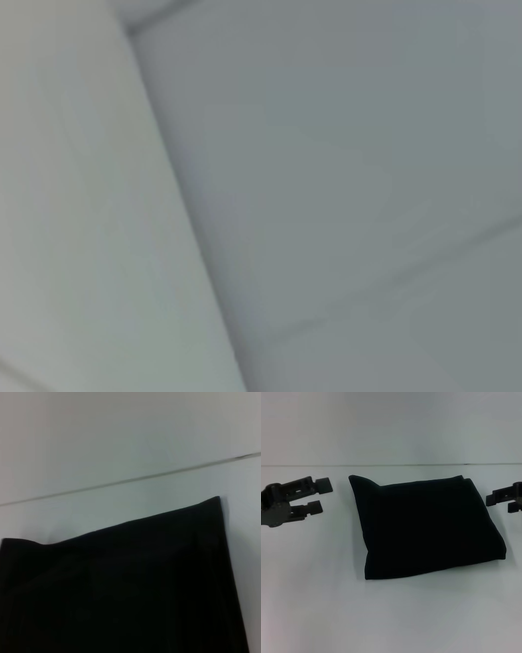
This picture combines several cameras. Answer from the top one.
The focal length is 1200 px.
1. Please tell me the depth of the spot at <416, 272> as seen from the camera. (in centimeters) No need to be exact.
104 centimeters
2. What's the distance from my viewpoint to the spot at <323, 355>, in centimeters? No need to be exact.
104 centimeters
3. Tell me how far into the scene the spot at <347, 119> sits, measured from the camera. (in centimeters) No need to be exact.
113 centimeters
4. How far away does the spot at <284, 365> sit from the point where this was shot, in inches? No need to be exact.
42 inches
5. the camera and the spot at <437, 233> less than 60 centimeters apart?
No
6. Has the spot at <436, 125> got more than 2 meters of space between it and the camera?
No
